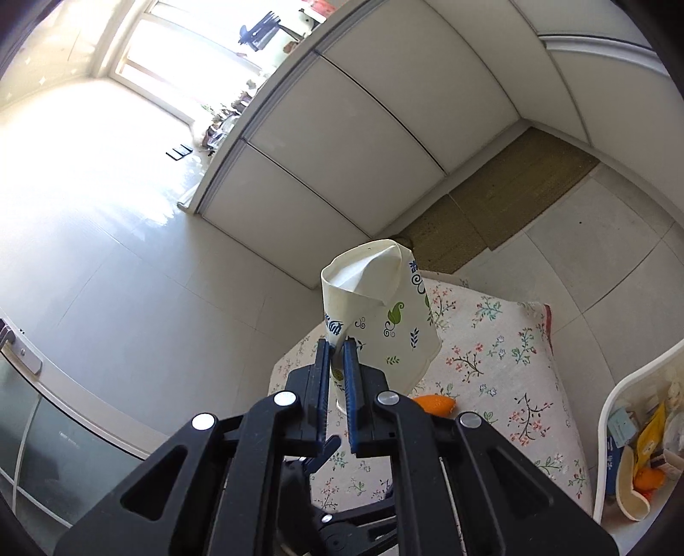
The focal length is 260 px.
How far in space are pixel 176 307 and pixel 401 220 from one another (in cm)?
88.8

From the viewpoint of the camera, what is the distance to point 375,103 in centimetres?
70.1

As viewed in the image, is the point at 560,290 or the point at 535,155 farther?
the point at 535,155

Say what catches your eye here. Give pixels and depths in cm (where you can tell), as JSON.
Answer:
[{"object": "bin", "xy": [609, 411]}, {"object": "peel", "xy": [436, 405], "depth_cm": 26.6}, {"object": "crumpled paper cup", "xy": [381, 317], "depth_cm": 12.4}]

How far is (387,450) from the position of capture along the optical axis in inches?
2.45

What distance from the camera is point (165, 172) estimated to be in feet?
3.189

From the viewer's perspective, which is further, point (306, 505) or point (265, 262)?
point (265, 262)

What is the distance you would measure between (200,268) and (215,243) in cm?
15.3

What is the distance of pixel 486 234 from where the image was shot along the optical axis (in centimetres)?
69.3

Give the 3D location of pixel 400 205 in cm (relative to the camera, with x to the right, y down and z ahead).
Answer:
(24.2, -29.7, 95.8)

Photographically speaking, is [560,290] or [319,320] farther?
[319,320]

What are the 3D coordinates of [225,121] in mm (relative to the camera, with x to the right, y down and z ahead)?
(-576, -833, 1084)

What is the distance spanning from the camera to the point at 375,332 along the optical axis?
12.4 cm

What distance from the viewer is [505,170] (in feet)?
2.365

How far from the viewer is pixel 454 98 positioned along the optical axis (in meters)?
0.654

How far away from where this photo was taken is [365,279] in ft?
0.394

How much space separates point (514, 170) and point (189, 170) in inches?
55.95

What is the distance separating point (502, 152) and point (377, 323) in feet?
3.372
